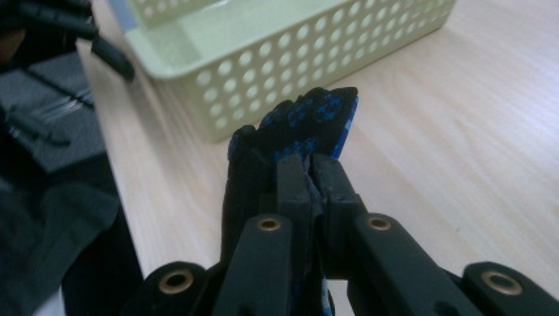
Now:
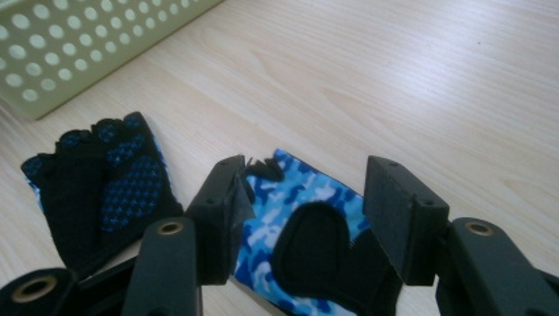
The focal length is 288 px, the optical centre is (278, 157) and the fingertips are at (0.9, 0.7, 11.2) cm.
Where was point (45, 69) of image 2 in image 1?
[242, 100]
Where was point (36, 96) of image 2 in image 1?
[224, 124]
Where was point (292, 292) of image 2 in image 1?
out of view
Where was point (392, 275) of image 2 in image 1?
out of view
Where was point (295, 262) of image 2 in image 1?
out of view
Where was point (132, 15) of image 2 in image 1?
[335, 52]
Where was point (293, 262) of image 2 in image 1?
out of view
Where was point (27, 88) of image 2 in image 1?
[221, 117]
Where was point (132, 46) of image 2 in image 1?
[319, 82]
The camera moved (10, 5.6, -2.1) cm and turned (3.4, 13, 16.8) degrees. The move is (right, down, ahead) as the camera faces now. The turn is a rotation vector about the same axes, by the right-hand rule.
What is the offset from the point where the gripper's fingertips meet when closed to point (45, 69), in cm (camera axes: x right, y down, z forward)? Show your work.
In image 1: (242, 100)
Lens distortion: small
Without the rotation = (242, 100) rotated by (-3.4, -13, -16.8) degrees = (160, 138)
Parallax in x = 160 − 45 = 115 px
Pixels from centre = 160 − 278 = -118 px
Depth = (focal length × move right − pixels from centre × move ahead) / parallax = (288 × 10 − (-118) × (-2.1)) / 115 = (2880 − 247.8) / 115 = 2632.2 / 115 = 22.9 cm
Right of the camera ≈ -18.8 cm
Down from the camera ≈ -7.2 cm
From the fingertips = (right, down, depth) − fingertips = (-18.8, -7.2, 22.9) − (0.9, 0.7, 11.2) = (-19.7, -7.9, 11.7) cm
If I closed now, would that point be between the fingertips? no
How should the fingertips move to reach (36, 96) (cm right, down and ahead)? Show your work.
In image 1: (224, 124)
Lens distortion: small
Without the rotation = (224, 124) rotated by (-3.4, -13, -16.8) degrees = (148, 167)
Parallax in x = 148 − 36 = 112 px
Pixels from centre = 148 − 278 = -130 px
Depth = (focal length × move right − pixels from centre × move ahead) / parallax = (288 × 10 − (-130) × (-2.1)) / 112 = (2880 − 273) / 112 = 2607 / 112 = 23.3 cm
Right of the camera ≈ -19.9 cm
Down from the camera ≈ -5.0 cm
From the fingertips = (right, down, depth) − fingertips = (-19.9, -5.0, 23.3) − (0.9, 0.7, 11.2) = (-20.8, -5.7, 12.1) cm
If I closed now, would that point be between the fingertips? no
